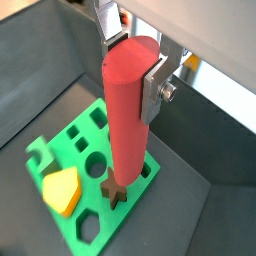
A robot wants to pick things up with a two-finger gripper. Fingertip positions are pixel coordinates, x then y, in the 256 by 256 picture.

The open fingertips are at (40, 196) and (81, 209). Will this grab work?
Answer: Yes

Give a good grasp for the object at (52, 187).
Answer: [[50, 216], [84, 172]]

